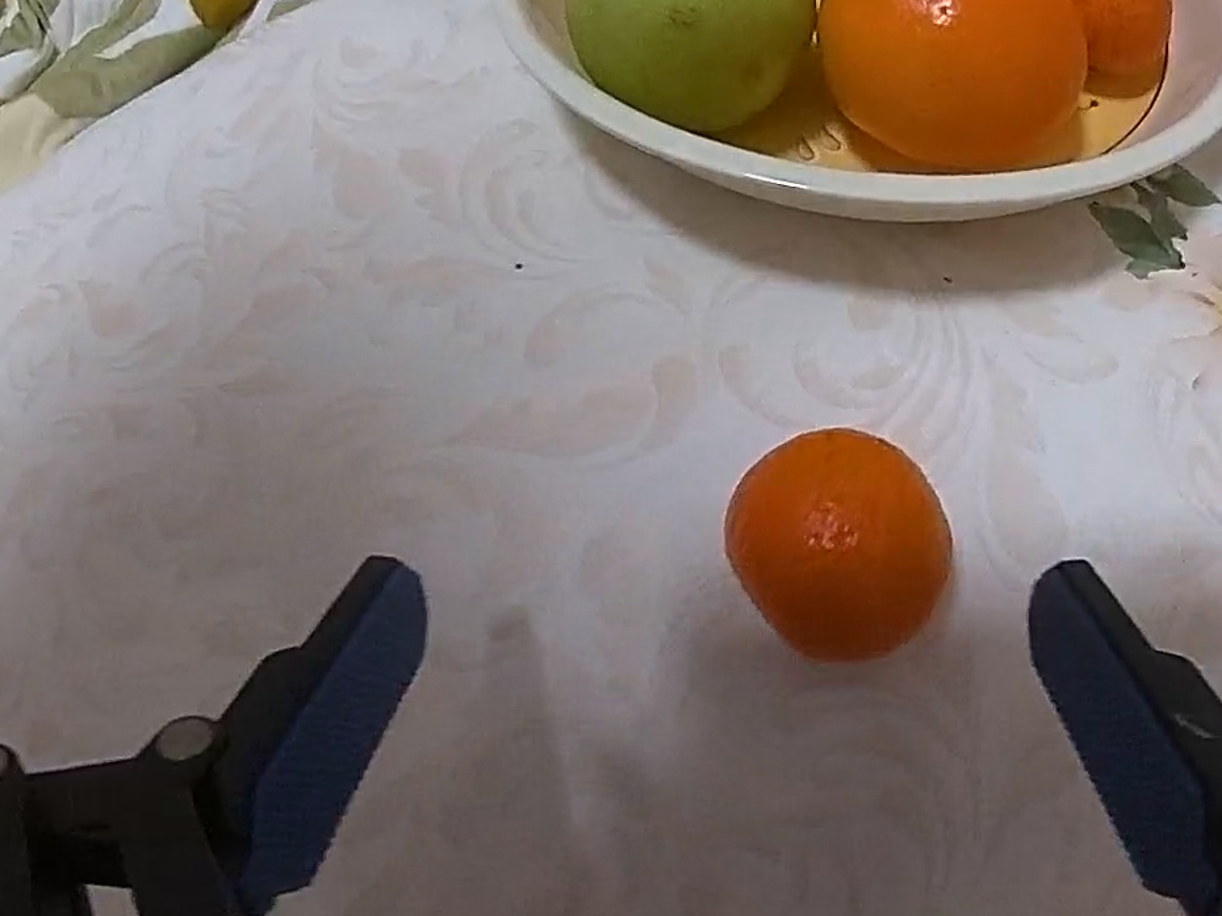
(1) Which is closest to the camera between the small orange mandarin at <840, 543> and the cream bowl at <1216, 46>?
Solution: the small orange mandarin
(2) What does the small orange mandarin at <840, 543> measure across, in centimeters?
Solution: around 3.2 cm
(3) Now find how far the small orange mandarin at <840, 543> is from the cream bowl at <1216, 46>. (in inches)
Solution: around 5.9 in
